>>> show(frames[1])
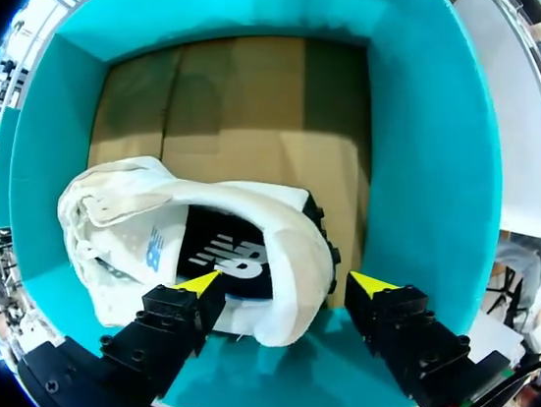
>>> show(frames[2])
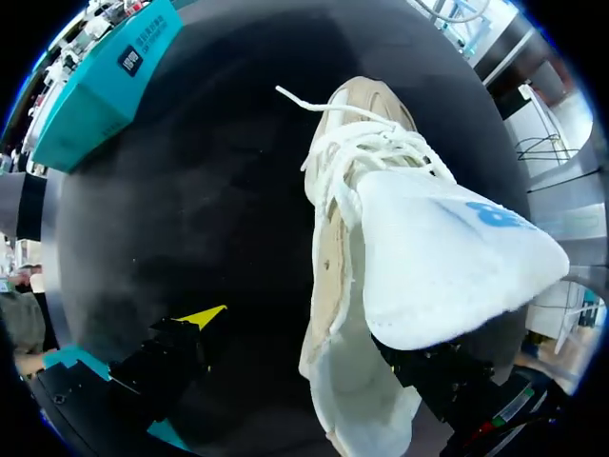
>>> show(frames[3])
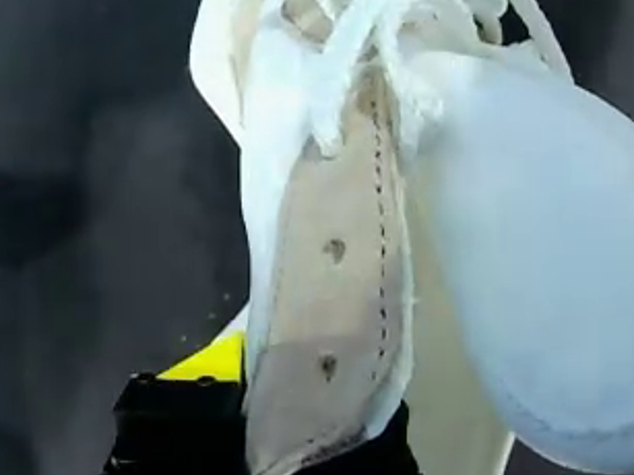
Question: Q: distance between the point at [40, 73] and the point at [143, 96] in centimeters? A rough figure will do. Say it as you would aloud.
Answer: Seven centimetres

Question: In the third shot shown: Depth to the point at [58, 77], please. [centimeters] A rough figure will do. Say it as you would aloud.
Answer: Twenty centimetres

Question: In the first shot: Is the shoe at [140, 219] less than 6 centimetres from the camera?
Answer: Nope

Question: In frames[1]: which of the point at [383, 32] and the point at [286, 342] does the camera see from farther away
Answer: The point at [383, 32]

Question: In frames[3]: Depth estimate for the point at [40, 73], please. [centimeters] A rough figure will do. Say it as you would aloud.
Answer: Twenty centimetres

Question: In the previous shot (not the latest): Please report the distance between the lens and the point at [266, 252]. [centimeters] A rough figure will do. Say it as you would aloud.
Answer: Eighteen centimetres

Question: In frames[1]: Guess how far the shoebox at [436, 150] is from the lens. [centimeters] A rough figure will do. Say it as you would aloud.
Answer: Eight centimetres

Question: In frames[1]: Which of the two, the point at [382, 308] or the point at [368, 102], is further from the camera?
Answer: The point at [368, 102]

